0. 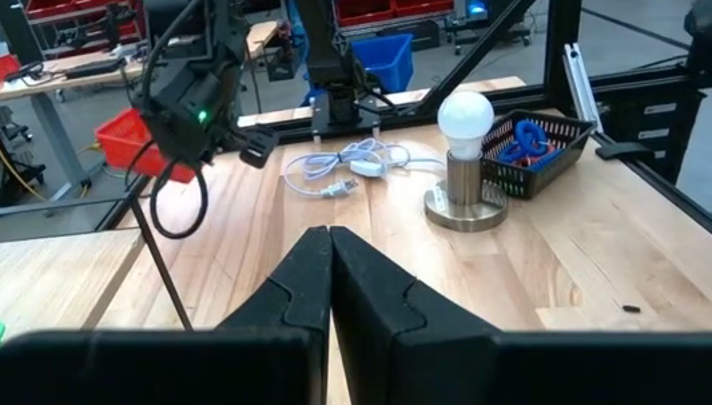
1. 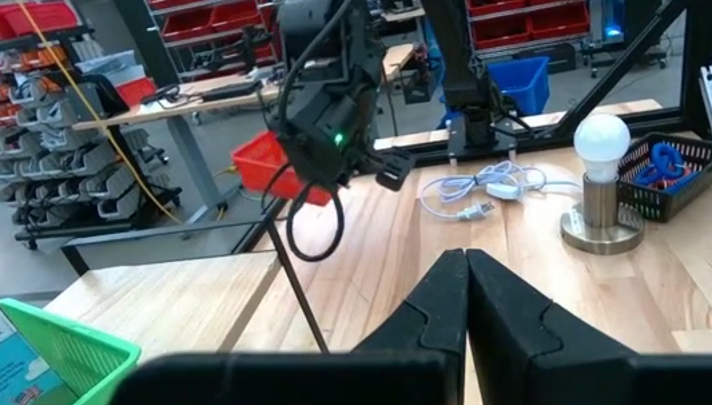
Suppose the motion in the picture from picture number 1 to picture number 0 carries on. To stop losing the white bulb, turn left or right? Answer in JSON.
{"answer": "left"}
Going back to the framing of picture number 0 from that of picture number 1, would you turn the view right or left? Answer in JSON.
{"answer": "right"}
